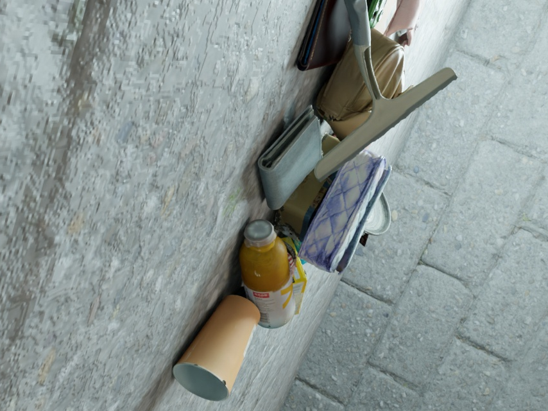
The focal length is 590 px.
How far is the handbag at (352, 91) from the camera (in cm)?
84.8
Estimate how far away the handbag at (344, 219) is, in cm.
89.2
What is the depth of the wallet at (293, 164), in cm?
74.0
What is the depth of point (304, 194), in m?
0.900
